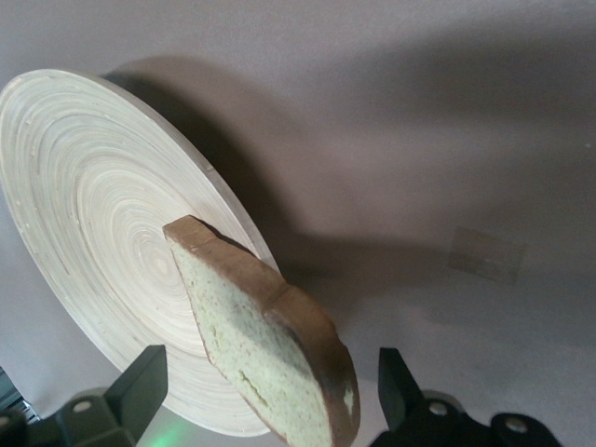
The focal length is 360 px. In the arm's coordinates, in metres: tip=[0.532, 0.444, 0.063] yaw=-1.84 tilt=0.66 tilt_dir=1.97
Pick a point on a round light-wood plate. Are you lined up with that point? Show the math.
Round light-wood plate: pixel (98, 171)
Going straight down, the gripper lands at: (276, 356)
Error right in the picture ≈ -0.181 m
Error up in the picture ≈ 0.041 m
Picture right, in the arm's axes = (cos(yaw), sin(yaw)) = (cos(-1.84), sin(-1.84)) = (-0.266, -0.964)
Picture up, in the arm's axes = (-sin(yaw), cos(yaw)) = (0.964, -0.266)
Move = error right · picture right + error up · picture up = -0.181 · (-0.266, -0.964) + 0.041 · (0.964, -0.266) = (0.088, 0.164) m
New position = tip + move = (0.532, 0.444) + (0.088, 0.164) = (0.620, 0.608) m
Length of the move = √(0.088² + 0.164²) = 0.186 m
Lined up (within 0.02 m)? 0.186 ≥ 0.02, so no
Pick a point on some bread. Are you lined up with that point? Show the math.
Bread: pixel (270, 339)
Going straight down, the gripper lands at: (276, 356)
Error right in the picture ≈ -0.001 m
Error up in the picture ≈ 0.011 m
Picture right, in the arm's axes = (cos(yaw), sin(yaw)) = (cos(-1.84), sin(-1.84)) = (-0.266, -0.964)
Picture up, in the arm's axes = (-sin(yaw), cos(yaw)) = (0.964, -0.266)
Move = error right · picture right + error up · picture up = -0.001 · (-0.266, -0.964) + 0.011 · (0.964, -0.266) = (0.011, -0.002) m
New position = tip + move = (0.532, 0.444) + (0.011, -0.002) = (0.543, 0.442) m
Length of the move = √(0.011² + (-0.002)²) = 0.011 m
Lined up (within 0.02 m)? 0.011 < 0.02, so yes
